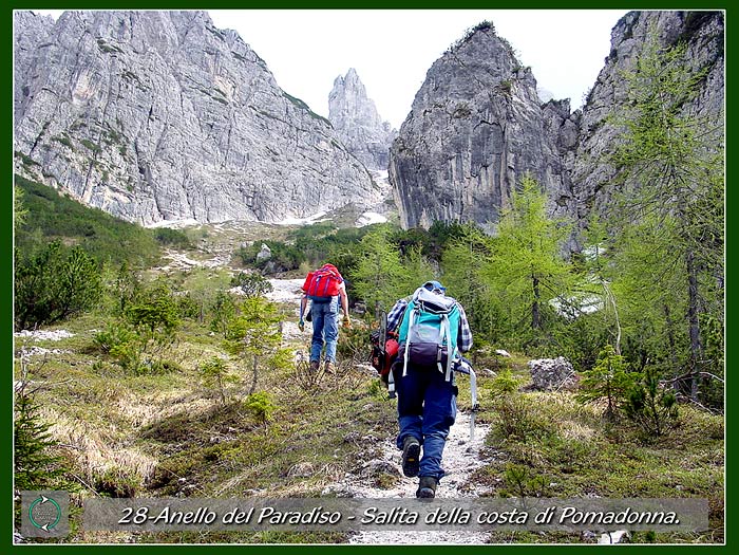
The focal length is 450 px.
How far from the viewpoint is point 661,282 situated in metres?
8.49

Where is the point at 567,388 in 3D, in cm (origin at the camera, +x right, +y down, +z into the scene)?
(356, 200, 811)

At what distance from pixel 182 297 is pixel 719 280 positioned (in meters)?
22.8

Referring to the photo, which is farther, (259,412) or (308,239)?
(308,239)

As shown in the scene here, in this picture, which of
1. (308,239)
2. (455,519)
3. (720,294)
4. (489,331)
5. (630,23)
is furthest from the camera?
(308,239)

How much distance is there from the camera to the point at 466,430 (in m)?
5.71

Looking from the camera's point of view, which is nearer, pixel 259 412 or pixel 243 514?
pixel 243 514

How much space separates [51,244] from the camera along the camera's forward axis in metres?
13.6

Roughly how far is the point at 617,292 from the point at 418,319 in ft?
42.4

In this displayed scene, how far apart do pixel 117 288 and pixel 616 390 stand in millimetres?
18842

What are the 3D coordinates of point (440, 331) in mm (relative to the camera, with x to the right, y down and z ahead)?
(611, 462, 3865)

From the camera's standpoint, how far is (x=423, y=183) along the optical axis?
2258 inches

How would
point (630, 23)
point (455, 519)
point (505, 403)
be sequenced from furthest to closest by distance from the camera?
point (630, 23) → point (505, 403) → point (455, 519)

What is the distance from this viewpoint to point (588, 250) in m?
19.3

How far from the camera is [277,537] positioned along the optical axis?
3469mm

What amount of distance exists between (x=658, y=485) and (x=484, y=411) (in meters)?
2.69

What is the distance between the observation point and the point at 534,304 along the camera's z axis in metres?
16.1

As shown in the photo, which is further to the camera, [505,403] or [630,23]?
[630,23]

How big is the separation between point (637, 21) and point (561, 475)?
58.3 metres

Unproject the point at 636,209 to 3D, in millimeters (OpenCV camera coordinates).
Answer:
(5307, -1345, 8969)

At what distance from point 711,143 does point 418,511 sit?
338 inches

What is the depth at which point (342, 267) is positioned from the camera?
105ft

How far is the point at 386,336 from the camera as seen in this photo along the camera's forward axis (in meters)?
4.40
